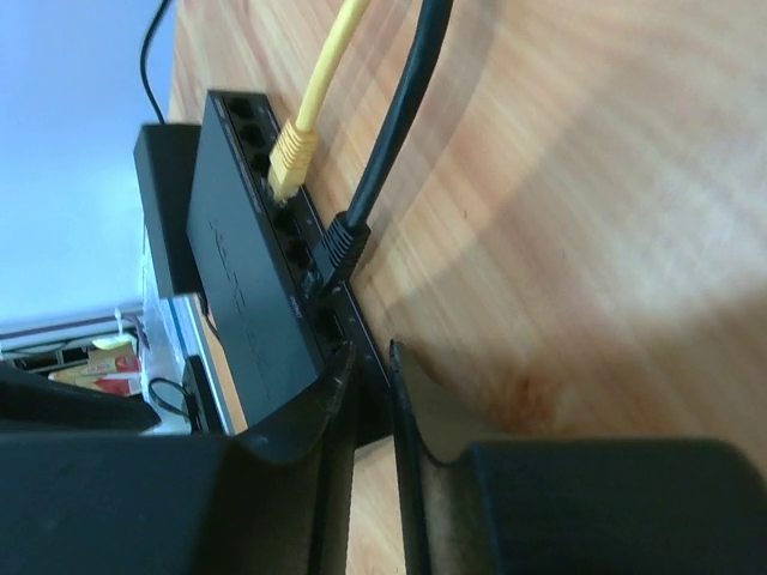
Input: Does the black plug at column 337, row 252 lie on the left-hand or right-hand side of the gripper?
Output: Left.
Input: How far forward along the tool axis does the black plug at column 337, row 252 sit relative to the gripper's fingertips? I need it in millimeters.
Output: 21 millimeters.
